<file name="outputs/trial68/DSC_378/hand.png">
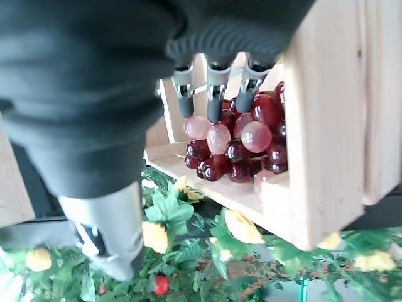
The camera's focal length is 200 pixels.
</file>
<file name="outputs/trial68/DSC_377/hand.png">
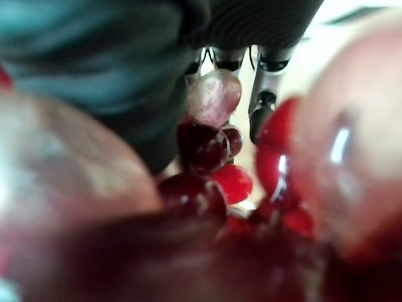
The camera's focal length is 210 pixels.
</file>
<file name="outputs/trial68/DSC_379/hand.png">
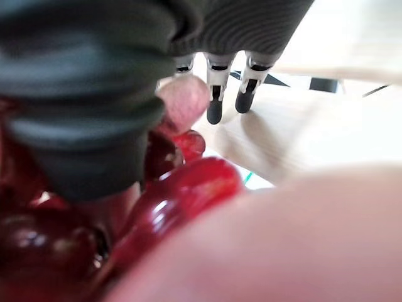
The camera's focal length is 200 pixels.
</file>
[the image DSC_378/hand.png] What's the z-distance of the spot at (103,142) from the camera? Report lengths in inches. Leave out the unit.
2.5
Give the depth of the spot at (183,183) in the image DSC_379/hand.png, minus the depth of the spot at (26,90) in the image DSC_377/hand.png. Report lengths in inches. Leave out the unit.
1.1
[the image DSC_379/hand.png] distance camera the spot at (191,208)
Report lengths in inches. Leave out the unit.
3.5
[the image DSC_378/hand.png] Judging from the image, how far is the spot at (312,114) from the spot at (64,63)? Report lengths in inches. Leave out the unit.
4.2
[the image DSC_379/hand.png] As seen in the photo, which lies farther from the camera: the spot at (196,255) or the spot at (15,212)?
spot at (196,255)
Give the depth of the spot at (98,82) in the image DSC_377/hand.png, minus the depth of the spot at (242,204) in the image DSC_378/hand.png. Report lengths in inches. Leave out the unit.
-4.0
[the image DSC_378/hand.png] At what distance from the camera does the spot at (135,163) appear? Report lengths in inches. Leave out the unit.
3.1
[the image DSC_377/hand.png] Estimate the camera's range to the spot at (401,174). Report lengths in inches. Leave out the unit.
3.4
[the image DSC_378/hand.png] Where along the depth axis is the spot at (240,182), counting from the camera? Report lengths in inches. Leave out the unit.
7.9
